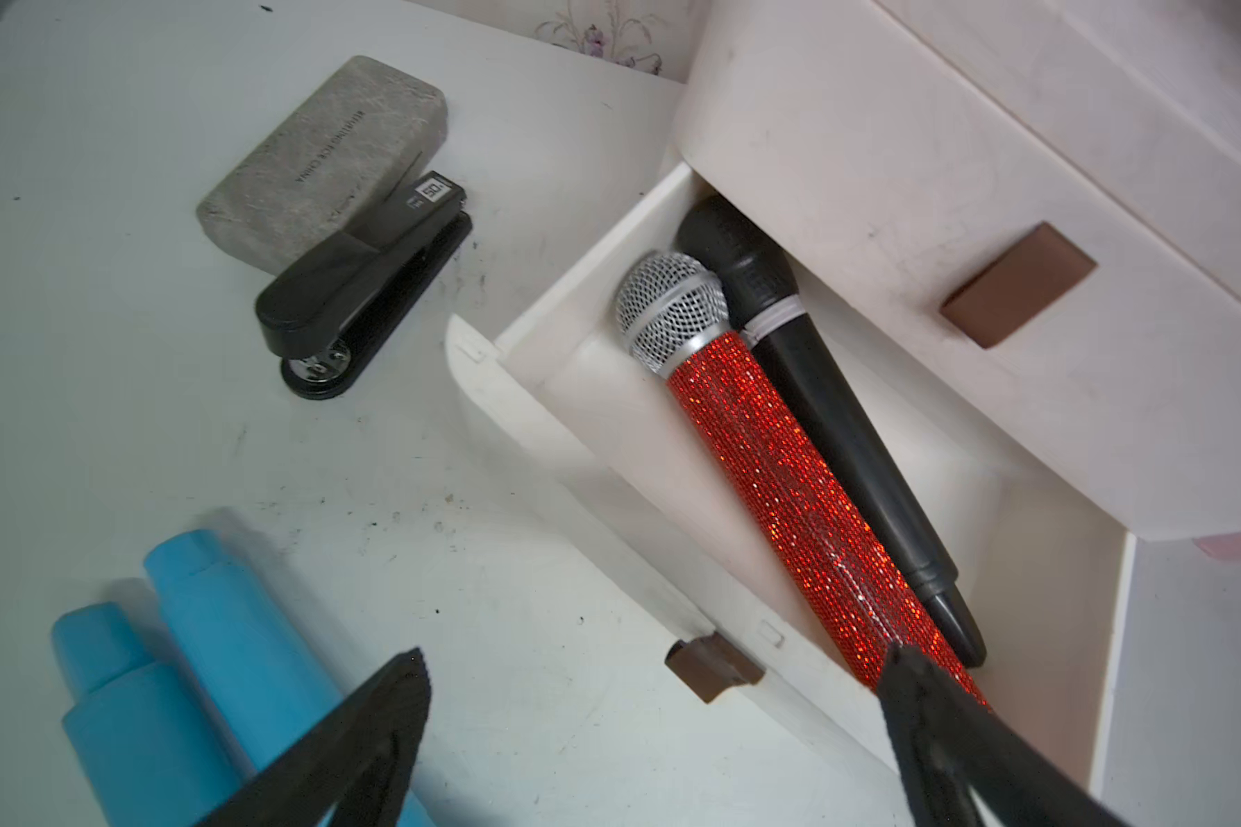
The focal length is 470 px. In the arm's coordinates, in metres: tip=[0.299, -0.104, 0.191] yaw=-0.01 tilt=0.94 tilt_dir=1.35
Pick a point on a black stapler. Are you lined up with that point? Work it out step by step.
Black stapler: at (361, 288)
Going straight down, the gripper lands at: (565, 658)
Offset right in the picture ≈ -0.126 m
Offset up in the picture ≈ 0.167 m
Picture right, in the arm's axes = (cos(yaw), sin(yaw)) = (cos(-0.01), sin(-0.01)) = (1.000, -0.010)
Picture up, in the arm's axes = (-sin(yaw), cos(yaw)) = (0.010, 1.000)
Move = offset right * picture right + offset up * picture up = -0.126 * (1.000, -0.010) + 0.167 * (0.010, 1.000) = (-0.124, 0.168) m
New position = tip + move = (0.299, -0.104) + (-0.124, 0.168) = (0.175, 0.064) m
Length of the move = sqrt((-0.124)^2 + 0.168^2) = 0.209 m
Lined up (within 0.02 m)? 0.209 >= 0.02, so no
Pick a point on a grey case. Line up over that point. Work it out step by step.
Grey case: at (325, 150)
Going straight down, the gripper lands at: (565, 658)
Offset right in the picture ≈ -0.170 m
Offset up in the picture ≈ 0.261 m
Picture right, in the arm's axes = (cos(yaw), sin(yaw)) = (cos(-0.01), sin(-0.01)) = (1.000, -0.010)
Picture up, in the arm's axes = (-sin(yaw), cos(yaw)) = (0.010, 1.000)
Move = offset right * picture right + offset up * picture up = -0.170 * (1.000, -0.010) + 0.261 * (0.010, 1.000) = (-0.167, 0.263) m
New position = tip + move = (0.299, -0.104) + (-0.167, 0.263) = (0.132, 0.159) m
Length of the move = sqrt((-0.167)^2 + 0.263^2) = 0.312 m
Lined up before moving (within 0.02 m)? 0.312 >= 0.02, so no
